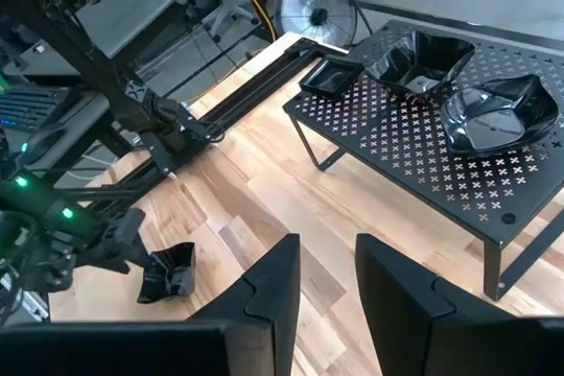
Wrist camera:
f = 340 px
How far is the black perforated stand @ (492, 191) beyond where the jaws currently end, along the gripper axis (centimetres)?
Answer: about 17 cm
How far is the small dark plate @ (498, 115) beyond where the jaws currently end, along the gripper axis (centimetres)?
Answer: about 20 cm
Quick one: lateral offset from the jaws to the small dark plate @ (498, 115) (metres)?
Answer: right by 0.16 m
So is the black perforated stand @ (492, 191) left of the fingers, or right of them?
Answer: right
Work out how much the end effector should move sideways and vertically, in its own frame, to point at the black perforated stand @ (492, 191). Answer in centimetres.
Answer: right by 15 cm, then down by 5 cm
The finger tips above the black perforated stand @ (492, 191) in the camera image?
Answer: no
